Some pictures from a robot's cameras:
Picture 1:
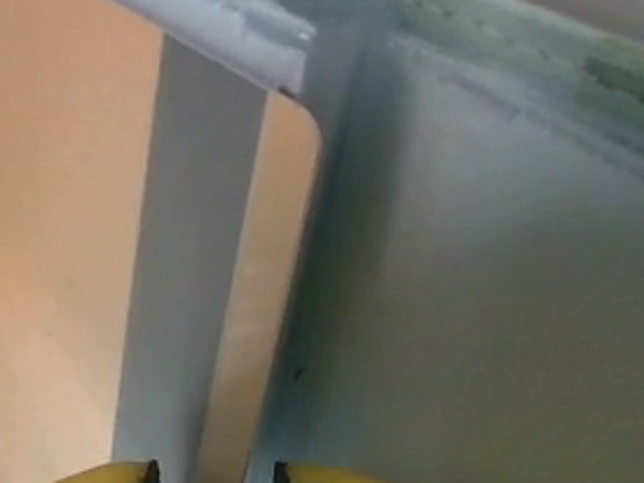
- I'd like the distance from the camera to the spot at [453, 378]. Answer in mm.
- 84mm
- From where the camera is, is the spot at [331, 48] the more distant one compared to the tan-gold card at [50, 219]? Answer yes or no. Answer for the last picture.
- no
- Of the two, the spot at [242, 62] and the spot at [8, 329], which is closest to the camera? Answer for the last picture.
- the spot at [242, 62]
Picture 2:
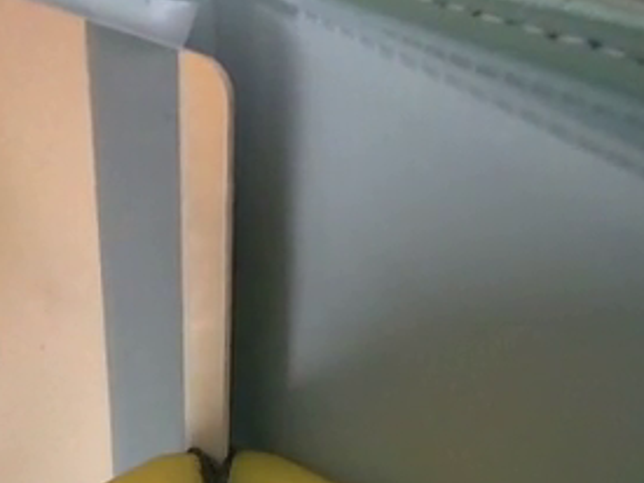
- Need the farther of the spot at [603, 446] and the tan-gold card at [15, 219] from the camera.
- the tan-gold card at [15, 219]
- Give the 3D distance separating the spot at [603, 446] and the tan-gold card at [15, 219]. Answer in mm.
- 70mm
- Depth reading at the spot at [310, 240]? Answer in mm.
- 85mm
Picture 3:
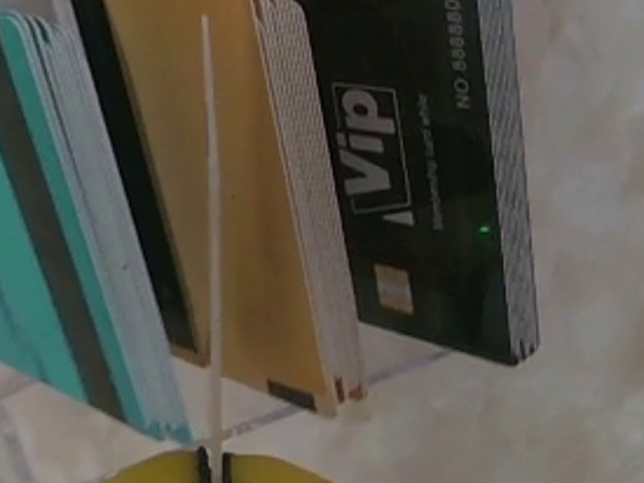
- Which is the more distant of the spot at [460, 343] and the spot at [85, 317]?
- the spot at [460, 343]
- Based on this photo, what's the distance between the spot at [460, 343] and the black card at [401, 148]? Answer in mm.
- 45mm
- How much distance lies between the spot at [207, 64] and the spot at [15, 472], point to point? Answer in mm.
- 130mm
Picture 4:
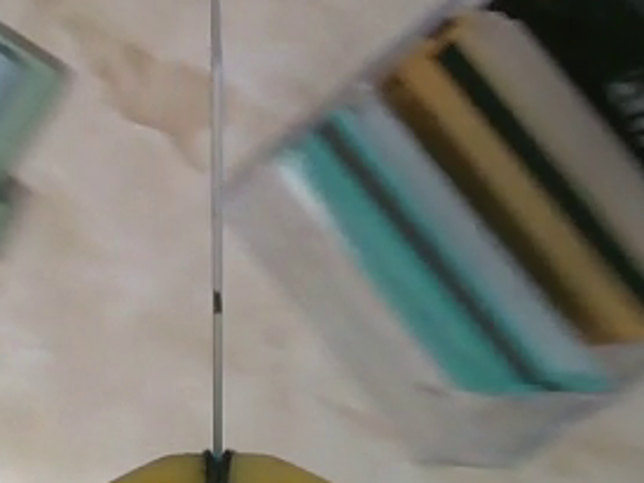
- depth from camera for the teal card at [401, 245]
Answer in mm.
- 241mm
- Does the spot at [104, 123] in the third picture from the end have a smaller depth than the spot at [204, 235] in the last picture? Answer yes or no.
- yes
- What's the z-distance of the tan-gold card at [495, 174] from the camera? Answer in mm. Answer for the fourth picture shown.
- 238mm
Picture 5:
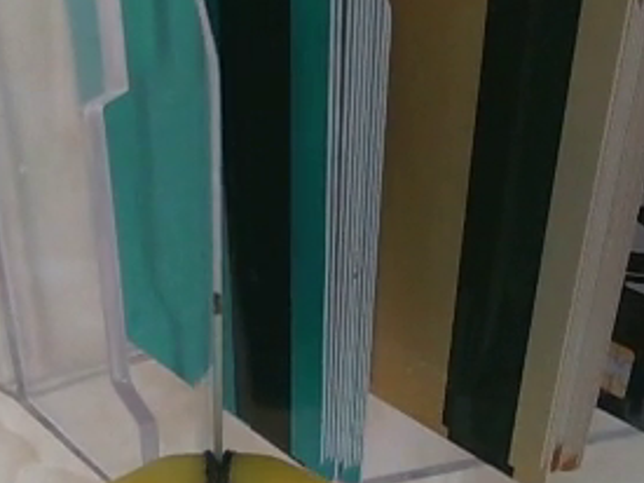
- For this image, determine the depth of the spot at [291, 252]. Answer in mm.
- 127mm
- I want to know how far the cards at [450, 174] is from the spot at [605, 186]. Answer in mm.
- 22mm
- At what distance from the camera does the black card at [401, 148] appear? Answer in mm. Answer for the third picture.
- 178mm
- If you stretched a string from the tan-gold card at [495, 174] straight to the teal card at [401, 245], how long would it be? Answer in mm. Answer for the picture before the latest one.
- 29mm
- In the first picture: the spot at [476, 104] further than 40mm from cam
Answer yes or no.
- yes
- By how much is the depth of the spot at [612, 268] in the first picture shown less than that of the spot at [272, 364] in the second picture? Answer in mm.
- 21mm
